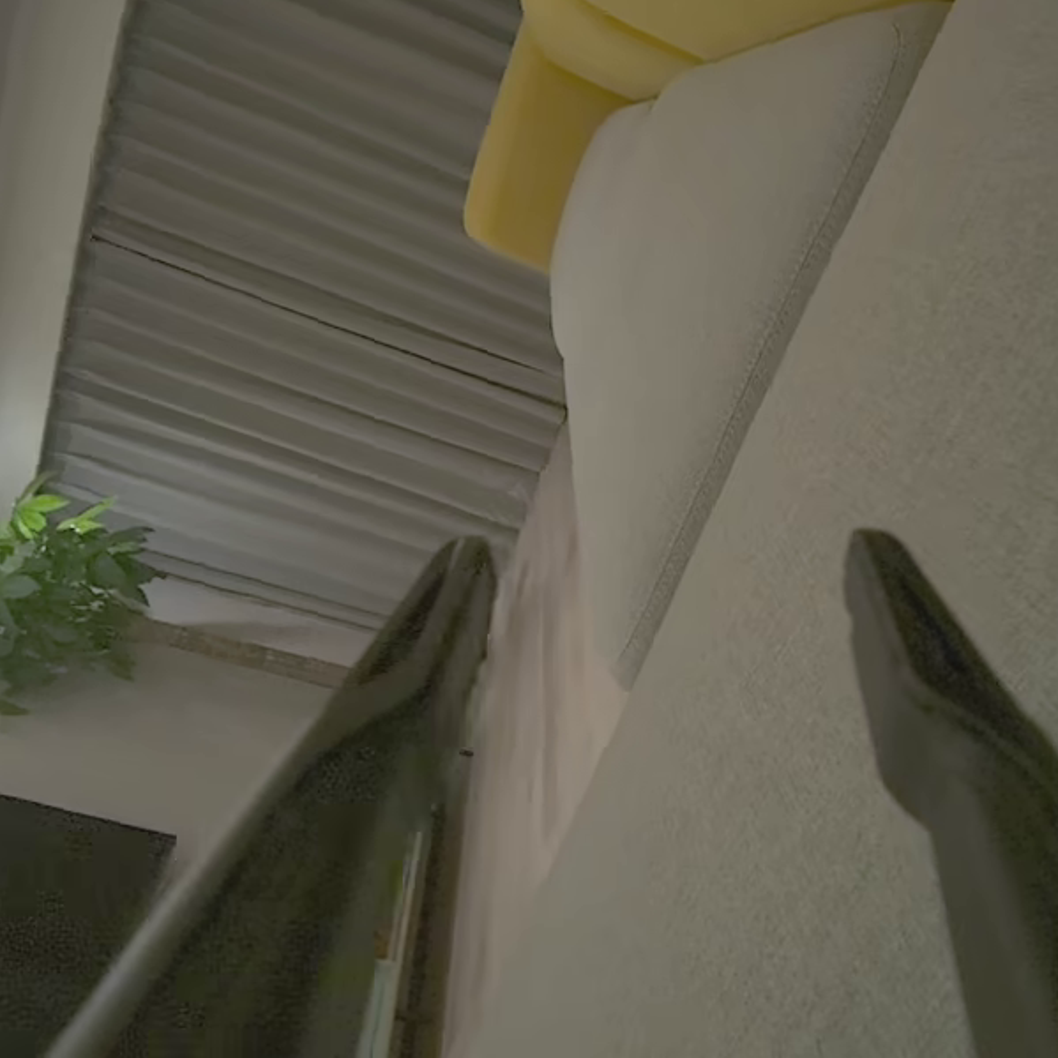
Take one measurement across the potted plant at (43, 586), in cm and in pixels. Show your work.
True size ≈ 63.6 cm
Opposite edges: (15, 502), (71, 671)
Size in pixels = √((71 − 15)² + (671 − 502)²) = 178 px
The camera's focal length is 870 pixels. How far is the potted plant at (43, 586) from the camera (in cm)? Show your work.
Distance from the camera = focal length × true size / size in pixels = 870 × 63.6 / 178 = 310.9 cm
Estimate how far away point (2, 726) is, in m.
2.868
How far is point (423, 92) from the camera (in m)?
3.284
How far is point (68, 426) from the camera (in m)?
3.609
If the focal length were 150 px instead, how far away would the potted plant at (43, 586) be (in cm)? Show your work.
Distance from the camera = focal length × true size / size in pixels = 150 × 63.6 / 178 = 53.6 cm
